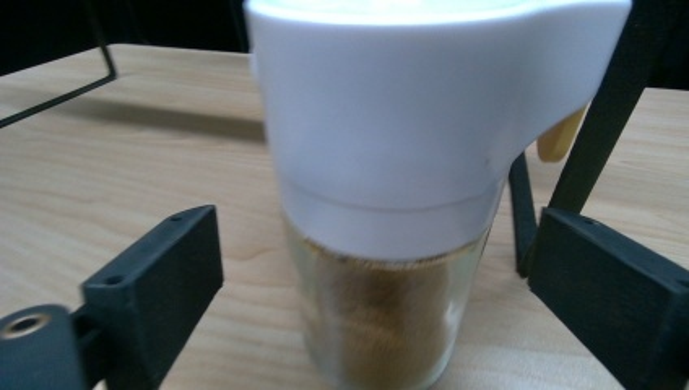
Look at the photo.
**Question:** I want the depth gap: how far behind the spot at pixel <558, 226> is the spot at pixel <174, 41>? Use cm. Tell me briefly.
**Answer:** About 119.6 cm.

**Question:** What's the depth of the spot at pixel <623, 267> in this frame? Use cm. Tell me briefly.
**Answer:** 6.7 cm or so.

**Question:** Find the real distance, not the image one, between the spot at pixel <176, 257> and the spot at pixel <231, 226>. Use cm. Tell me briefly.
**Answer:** 12.4 cm

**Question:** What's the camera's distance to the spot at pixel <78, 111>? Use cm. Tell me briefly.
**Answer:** The depth is 31.9 cm.

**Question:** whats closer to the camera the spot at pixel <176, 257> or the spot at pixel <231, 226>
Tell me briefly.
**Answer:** The spot at pixel <176, 257>, it seems.

